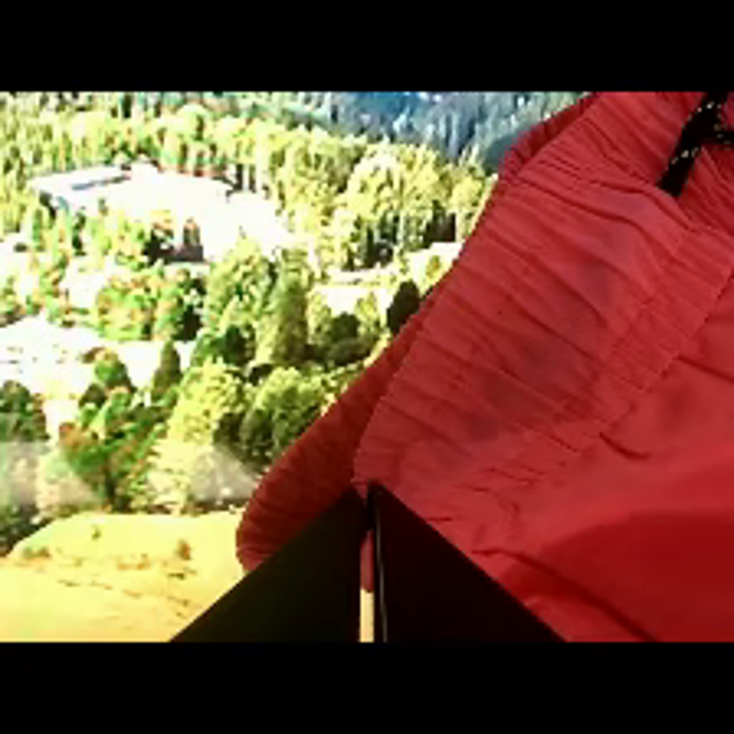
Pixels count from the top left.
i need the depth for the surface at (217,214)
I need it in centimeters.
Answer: Estimated at 21.4 centimeters.
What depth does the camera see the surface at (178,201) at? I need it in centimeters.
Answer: About 21.0 centimeters.
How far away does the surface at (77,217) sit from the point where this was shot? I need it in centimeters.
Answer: Depth: 20.3 centimeters.
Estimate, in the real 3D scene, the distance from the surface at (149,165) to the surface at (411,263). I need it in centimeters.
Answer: My estimate is 8.0 centimeters.
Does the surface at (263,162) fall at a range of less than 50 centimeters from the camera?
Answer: yes
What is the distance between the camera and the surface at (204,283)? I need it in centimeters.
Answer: Estimated at 21.6 centimeters.
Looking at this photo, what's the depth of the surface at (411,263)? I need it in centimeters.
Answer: About 23.5 centimeters from the camera.
